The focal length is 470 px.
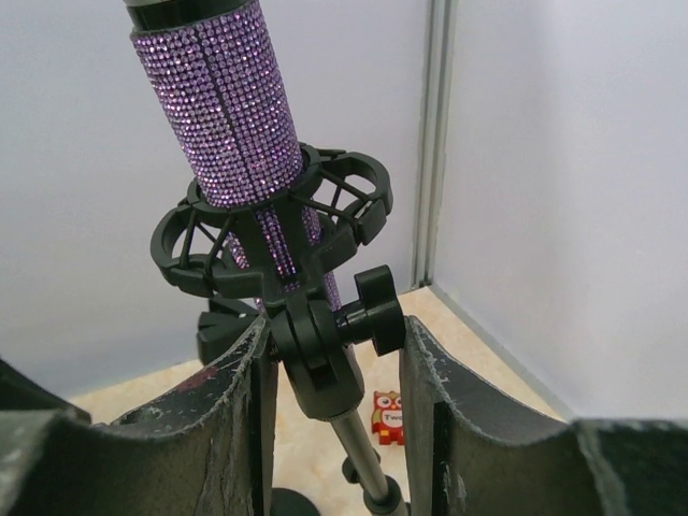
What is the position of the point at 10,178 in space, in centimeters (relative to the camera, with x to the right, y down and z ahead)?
(-37.6, -8.9, 53.0)

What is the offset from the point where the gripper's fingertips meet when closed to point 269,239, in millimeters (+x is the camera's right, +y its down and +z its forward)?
(-27, -28, 18)

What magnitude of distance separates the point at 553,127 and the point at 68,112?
0.548m

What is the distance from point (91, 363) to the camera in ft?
2.251

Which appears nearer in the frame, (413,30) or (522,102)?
(522,102)

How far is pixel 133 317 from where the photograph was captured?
0.679m

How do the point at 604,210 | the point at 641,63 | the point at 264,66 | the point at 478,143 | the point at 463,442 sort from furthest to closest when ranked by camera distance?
the point at 478,143
the point at 604,210
the point at 641,63
the point at 264,66
the point at 463,442

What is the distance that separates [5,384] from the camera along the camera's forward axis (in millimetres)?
328

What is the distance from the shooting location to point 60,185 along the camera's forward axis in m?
0.554

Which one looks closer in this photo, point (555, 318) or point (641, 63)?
point (641, 63)

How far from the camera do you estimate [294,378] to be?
12.7 centimetres

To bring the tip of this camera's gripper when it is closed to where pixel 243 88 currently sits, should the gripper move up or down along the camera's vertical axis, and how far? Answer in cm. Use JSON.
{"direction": "up", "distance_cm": 7.3}

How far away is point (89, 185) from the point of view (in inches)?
22.37

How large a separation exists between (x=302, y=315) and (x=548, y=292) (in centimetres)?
55.6

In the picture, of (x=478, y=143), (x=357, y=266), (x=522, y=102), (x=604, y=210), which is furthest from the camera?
(x=357, y=266)

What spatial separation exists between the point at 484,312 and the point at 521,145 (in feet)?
0.926

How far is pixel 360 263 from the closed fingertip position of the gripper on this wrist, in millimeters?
663

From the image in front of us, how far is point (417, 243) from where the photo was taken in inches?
32.60

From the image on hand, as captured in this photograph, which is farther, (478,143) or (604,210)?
(478,143)

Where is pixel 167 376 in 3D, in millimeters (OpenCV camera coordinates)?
(-251, 169, 664)

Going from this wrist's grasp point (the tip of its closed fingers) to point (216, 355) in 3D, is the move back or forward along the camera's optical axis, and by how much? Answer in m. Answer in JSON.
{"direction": "forward", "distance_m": 0.145}

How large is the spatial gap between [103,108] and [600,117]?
1.782 ft

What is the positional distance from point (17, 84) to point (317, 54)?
0.337 metres

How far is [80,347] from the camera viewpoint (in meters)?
0.665

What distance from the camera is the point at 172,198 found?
2.027 feet

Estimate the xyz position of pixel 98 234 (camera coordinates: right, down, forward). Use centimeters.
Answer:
(-31.4, -3.0, 60.0)

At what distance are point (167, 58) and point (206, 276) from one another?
0.226ft
